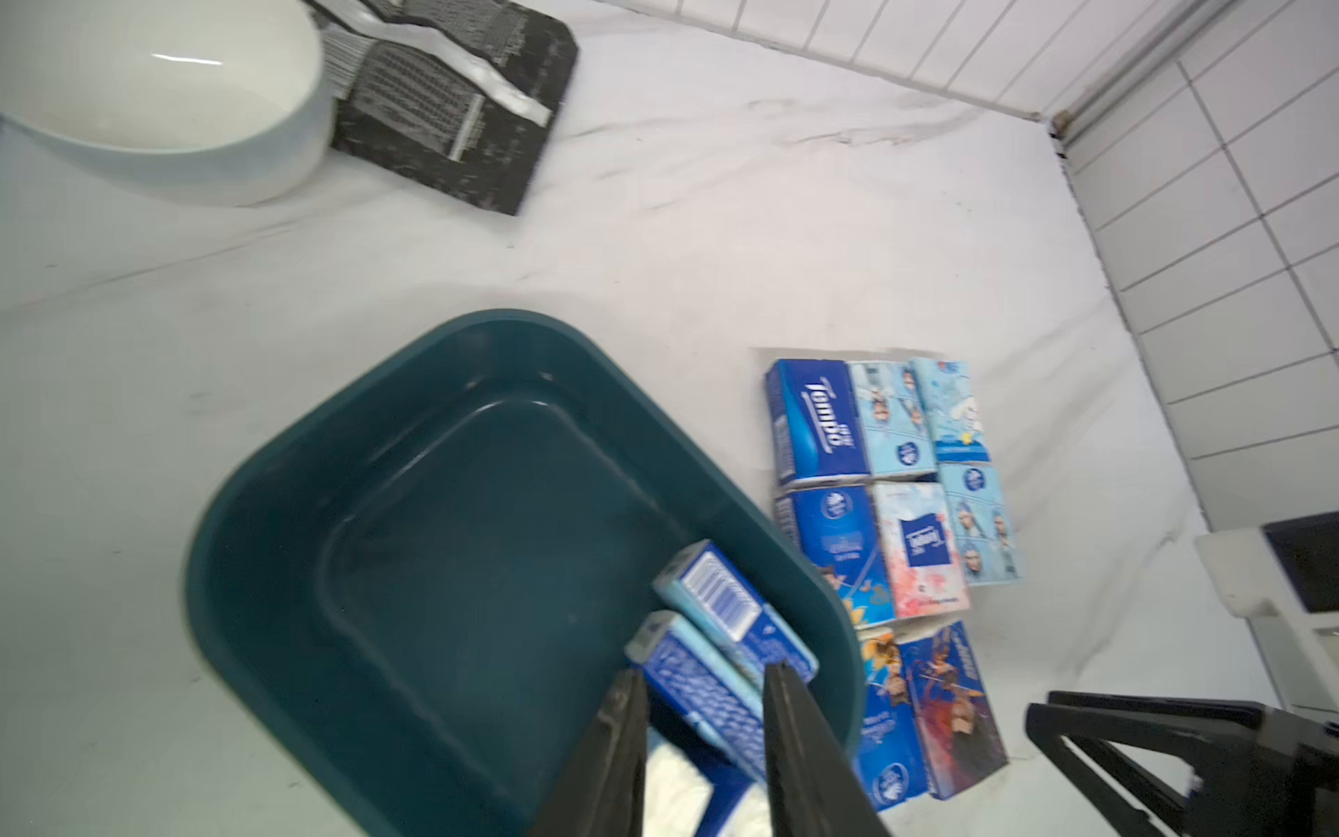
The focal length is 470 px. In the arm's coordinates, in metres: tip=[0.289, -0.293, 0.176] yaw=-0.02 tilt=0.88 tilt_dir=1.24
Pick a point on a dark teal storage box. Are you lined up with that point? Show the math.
Dark teal storage box: at (448, 543)
Spot straight below the gripper: (582, 639)
Gap right in the image ≈ -0.066 m
Gap up in the image ≈ 0.041 m
Image right, in the arm's axes = (cos(yaw), sin(yaw)) = (cos(-0.02), sin(-0.02)) = (1.000, -0.020)
Image up, in the arm's axes = (-sin(yaw), cos(yaw)) = (0.020, 1.000)
Move = gap right × image right + gap up × image up = -0.066 × (1.000, -0.020) + 0.041 × (0.020, 1.000) = (-0.065, 0.042) m
Goal = tip + move = (0.289, -0.293) + (-0.065, 0.042) = (0.224, -0.251) m
Distance to move = √((-0.065)² + 0.042²) = 0.077 m
Lined up (within 0.02 m)? 0.077 ≥ 0.02, so no
